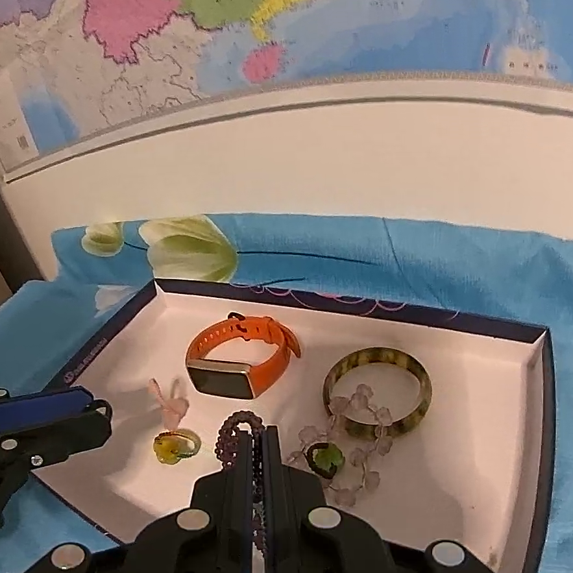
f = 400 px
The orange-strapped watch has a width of 6.7 centimetres.
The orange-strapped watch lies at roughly 23.3 centimetres from the camera.
